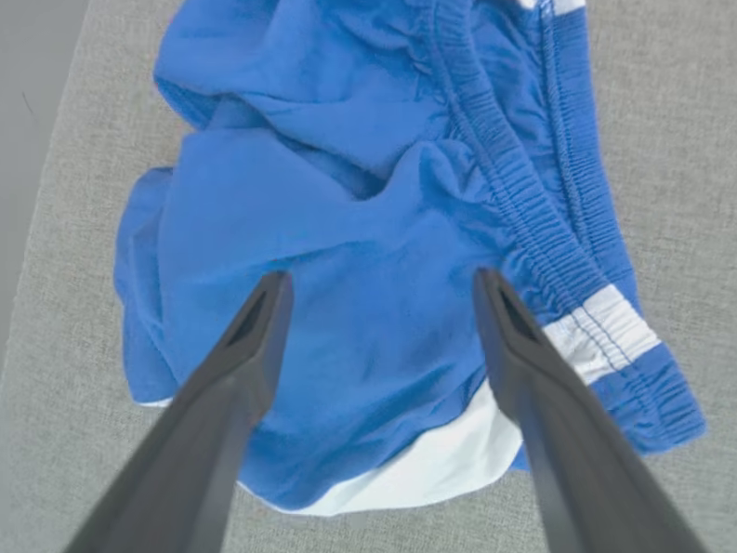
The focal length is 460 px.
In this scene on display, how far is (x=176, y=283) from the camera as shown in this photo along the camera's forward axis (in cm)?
12.9

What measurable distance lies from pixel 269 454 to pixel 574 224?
5.13 inches

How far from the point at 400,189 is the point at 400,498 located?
101 millimetres

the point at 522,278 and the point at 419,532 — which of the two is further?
the point at 419,532

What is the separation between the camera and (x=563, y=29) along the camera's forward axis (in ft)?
0.522

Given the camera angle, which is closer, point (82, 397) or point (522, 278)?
point (522, 278)

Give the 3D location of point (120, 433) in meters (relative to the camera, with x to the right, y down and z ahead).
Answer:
(-0.113, 0.072, 0.207)

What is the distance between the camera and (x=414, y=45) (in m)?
0.150

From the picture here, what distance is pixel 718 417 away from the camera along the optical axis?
16.6cm

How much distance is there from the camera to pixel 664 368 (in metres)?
0.135

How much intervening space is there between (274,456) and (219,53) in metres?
0.130

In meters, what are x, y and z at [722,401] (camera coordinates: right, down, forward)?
(0.130, 0.046, 0.166)

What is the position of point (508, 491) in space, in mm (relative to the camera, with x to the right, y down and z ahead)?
(54, 83, 179)

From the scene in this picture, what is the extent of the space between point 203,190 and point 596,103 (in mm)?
147

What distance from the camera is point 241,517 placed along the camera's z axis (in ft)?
0.645

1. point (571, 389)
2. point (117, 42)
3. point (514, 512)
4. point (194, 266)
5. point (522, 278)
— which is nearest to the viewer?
point (571, 389)

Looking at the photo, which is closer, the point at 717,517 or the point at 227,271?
the point at 227,271

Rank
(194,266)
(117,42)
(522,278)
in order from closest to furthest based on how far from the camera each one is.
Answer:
(194,266) < (522,278) < (117,42)

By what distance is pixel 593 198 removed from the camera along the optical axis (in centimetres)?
16.1

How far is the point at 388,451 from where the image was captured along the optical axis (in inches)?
5.75

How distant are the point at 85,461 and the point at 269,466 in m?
0.124

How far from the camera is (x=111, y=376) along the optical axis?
0.680 feet

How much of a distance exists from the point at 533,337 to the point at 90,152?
0.715 ft
